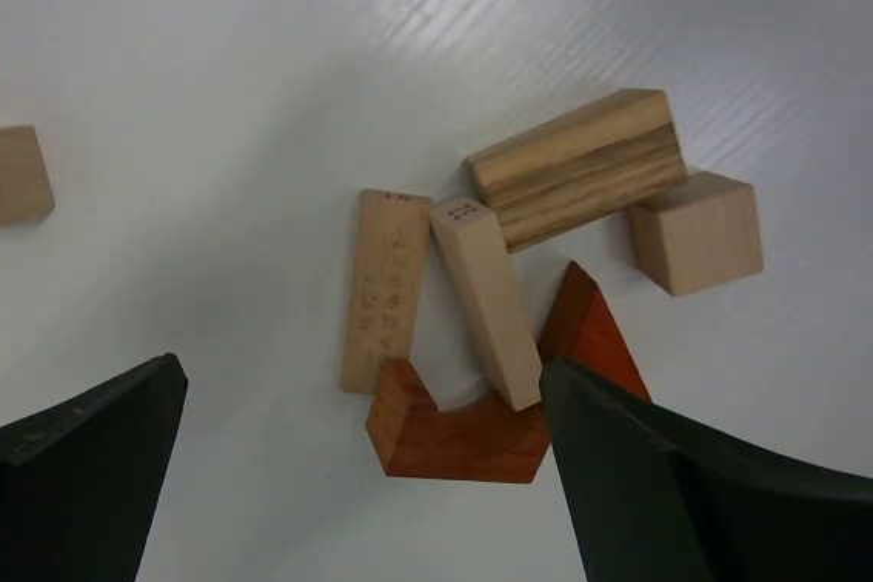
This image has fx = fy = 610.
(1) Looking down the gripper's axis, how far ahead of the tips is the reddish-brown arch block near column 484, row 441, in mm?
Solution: 18 mm.
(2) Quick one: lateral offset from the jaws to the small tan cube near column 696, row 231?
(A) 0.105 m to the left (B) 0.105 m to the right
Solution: (B) 0.105 m to the right
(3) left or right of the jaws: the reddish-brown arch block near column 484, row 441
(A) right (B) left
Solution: (A) right
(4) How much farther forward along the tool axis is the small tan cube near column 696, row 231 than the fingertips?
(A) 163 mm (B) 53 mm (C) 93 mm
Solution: (B) 53 mm
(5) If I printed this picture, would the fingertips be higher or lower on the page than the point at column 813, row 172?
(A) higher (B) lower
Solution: (B) lower
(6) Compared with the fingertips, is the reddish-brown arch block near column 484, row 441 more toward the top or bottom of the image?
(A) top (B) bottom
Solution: (B) bottom
